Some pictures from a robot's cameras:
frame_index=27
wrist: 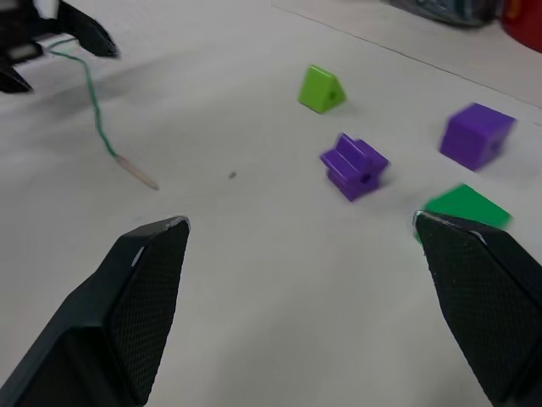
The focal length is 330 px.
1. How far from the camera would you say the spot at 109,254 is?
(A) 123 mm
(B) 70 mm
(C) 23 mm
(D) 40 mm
(B)
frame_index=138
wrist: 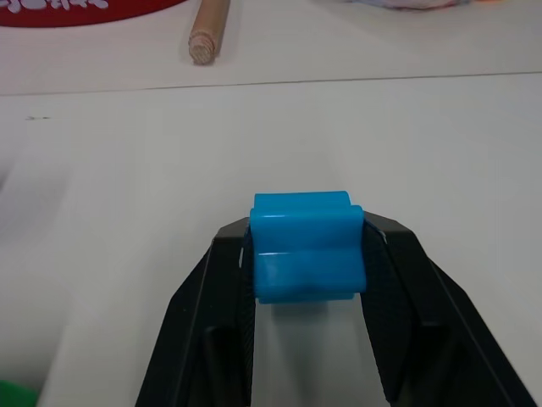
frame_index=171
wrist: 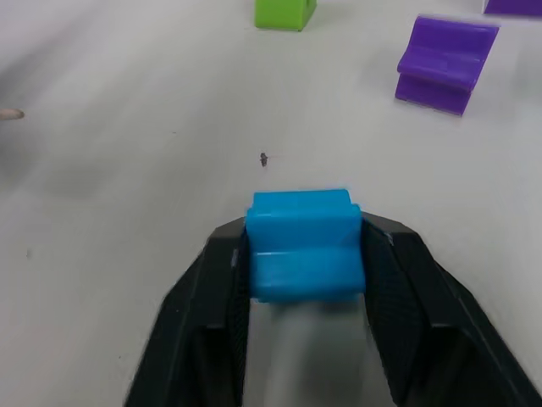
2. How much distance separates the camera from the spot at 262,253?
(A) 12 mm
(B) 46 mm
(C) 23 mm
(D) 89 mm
(D)
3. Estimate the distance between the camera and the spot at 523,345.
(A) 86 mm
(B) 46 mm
(A)
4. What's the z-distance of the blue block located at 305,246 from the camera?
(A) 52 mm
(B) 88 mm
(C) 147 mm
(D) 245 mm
(B)
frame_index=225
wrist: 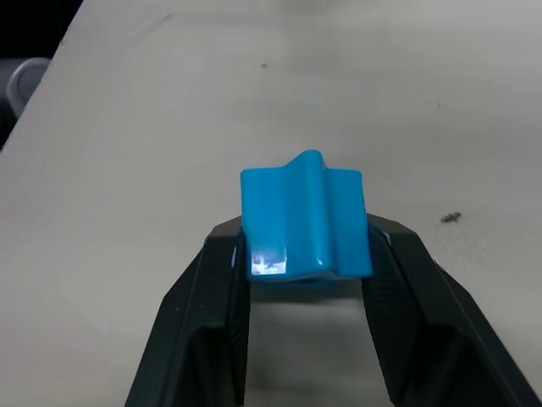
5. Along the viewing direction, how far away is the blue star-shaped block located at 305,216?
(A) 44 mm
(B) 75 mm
(B)
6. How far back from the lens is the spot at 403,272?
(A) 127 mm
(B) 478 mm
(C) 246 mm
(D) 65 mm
(D)
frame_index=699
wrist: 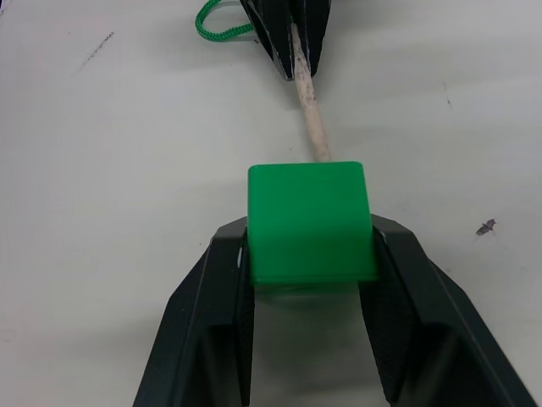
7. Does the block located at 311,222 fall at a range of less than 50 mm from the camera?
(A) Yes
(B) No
(B)
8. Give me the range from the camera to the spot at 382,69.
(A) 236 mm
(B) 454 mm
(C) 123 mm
(C)
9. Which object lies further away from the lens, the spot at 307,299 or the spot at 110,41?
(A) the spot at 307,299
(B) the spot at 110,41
(B)
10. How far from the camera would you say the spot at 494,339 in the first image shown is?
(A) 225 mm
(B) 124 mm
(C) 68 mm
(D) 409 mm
(C)
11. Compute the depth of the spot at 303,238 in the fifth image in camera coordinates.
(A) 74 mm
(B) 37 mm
(A)
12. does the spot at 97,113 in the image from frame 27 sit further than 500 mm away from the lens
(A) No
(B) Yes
(A)
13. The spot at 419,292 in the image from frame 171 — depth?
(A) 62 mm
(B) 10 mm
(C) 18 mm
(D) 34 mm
(A)
